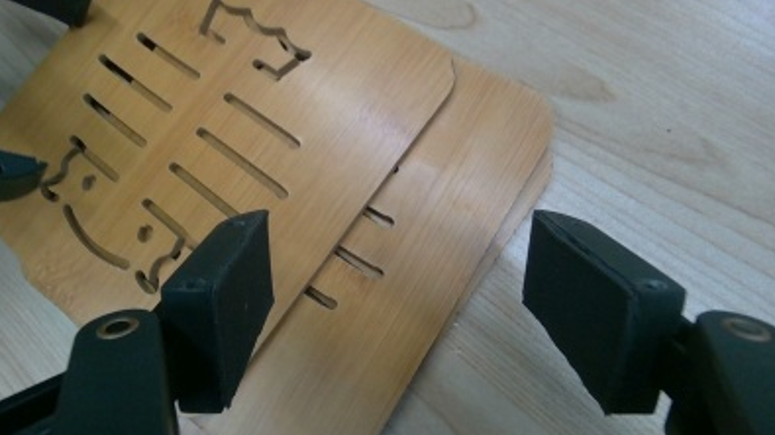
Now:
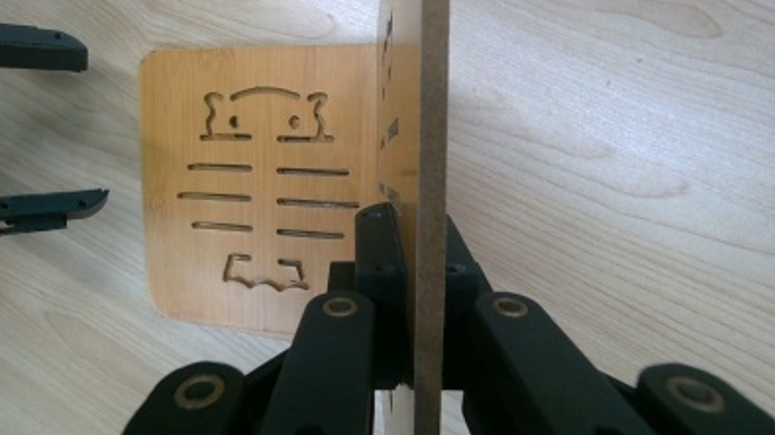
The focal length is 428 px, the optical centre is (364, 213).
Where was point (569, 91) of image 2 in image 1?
out of view
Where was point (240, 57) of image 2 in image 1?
[337, 26]
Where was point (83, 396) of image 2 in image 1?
out of view
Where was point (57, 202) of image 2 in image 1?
moved
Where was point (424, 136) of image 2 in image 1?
moved
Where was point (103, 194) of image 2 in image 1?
moved
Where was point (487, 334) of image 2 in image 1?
on the gripper
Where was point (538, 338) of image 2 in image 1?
on the gripper
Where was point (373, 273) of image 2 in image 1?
on the gripper
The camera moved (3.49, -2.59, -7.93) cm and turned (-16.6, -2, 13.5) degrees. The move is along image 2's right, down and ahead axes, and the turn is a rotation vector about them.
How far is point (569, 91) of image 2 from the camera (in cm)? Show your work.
Same point in image 1: out of view, so can't triangulate
Depth ~ 18.0 cm
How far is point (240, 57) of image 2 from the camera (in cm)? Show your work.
Same point in image 1: (337, 26)
Lens distortion: small
Corrected for the turn = (337, 26) rotated by (16.6, 2, -13.5) degrees = (281, -133)
Disparity in y = -133 - 57 = -190 px
Pixels from centre = -133 - 213 = -346 px
Depth = (focal length * move down - pixels from centre * move ahead) / disparity = (428 * (-2.59) - (-346) * (-7.93)) / (-190) = (-1108.52 - 2743.78) / (-190) = -3852.3 / (-190) = 20.3 cm
